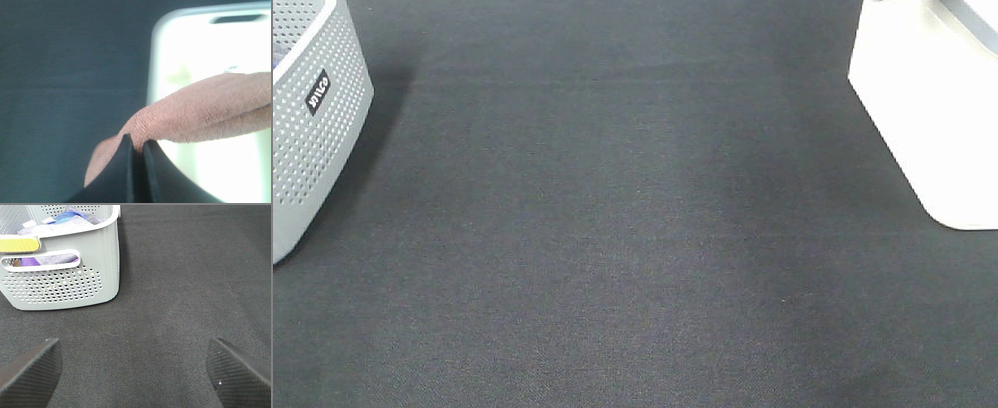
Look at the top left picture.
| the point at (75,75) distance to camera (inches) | 23.9 |
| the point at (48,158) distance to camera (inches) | 21.2 |
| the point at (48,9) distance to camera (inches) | 28.1 |
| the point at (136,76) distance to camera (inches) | 22.4 |
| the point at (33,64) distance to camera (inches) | 25.4 |
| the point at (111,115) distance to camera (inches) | 21.5 |
